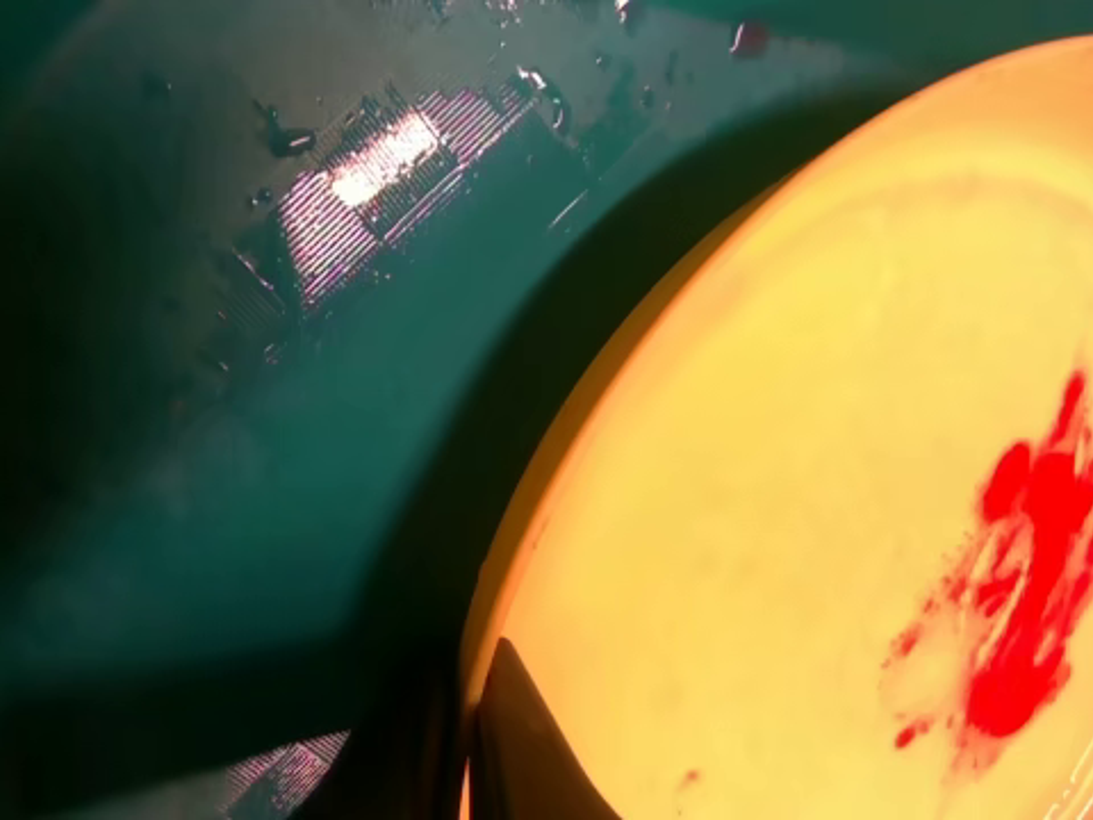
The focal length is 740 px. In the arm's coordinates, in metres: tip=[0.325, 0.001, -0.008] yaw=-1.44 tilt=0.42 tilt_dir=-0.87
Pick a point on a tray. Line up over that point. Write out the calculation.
Tray: at (178, 411)
Spot straight below the gripper: (448, 674)
Offset right in the image ~ -0.029 m
Offset up in the image ~ 0.037 m
Image right, in the arm's axes = (cos(yaw), sin(yaw)) = (cos(-1.44), sin(-1.44)) = (0.130, -0.991)
Image up, in the arm's axes = (-sin(yaw), cos(yaw)) = (0.991, 0.130)
Move = offset right * image right + offset up * image up = -0.029 * (0.130, -0.991) + 0.037 * (0.991, 0.130) = (0.033, 0.034) m
Goal = tip + move = (0.325, 0.001) + (0.033, 0.034) = (0.358, 0.035) m
Distance to move = sqrt(0.033**2 + 0.034**2) = 0.047 m
Lined up before moving (within 0.02 m)? 0.047 >= 0.02, so no
